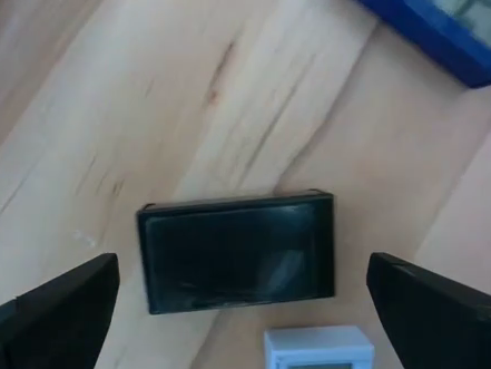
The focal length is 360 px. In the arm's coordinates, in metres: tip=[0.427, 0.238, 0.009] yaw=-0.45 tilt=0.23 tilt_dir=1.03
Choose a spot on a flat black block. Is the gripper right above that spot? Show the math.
Flat black block: pixel (236, 251)
Spot straight below the gripper: (245, 265)
Error right in the picture ≈ -0.003 m
Error up in the picture ≈ 0.004 m
Picture right, in the arm's axes = (cos(yaw), sin(yaw)) = (cos(-0.45), sin(-0.45)) = (0.900, -0.435)
Picture up, in the arm's axes = (-sin(yaw), cos(yaw)) = (0.435, 0.900)
Move = error right × picture right + error up × picture up = -0.003 × (0.900, -0.435) + 0.004 × (0.435, 0.900) = (-0.001, 0.005) m
New position = tip + move = (0.427, 0.238) + (-0.001, 0.005) = (0.426, 0.243) m
Distance to move = √((-0.001)² + 0.005²) = 0.005 m
Lined up (within 0.02 m)? 0.005 < 0.02, so yes
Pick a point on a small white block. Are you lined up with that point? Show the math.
Small white block: pixel (318, 359)
Spot straight below the gripper: (245, 265)
Error right in the picture ≈ 0.025 m
Error up in the picture ≈ -0.033 m
Picture right, in the arm's axes = (cos(yaw), sin(yaw)) = (cos(-0.45), sin(-0.45)) = (0.900, -0.435)
Picture up, in the arm's axes = (-sin(yaw), cos(yaw)) = (0.435, 0.900)
Move = error right × picture right + error up × picture up = 0.025 × (0.900, -0.435) + (-0.033) × (0.435, 0.900) = (0.008, -0.041) m
New position = tip + move = (0.427, 0.238) + (0.008, -0.041) = (0.435, 0.197) m
Distance to move = √(0.008² + (-0.041)²) = 0.042 m
Lined up (within 0.02 m)? 0.042 ≥ 0.02, so no
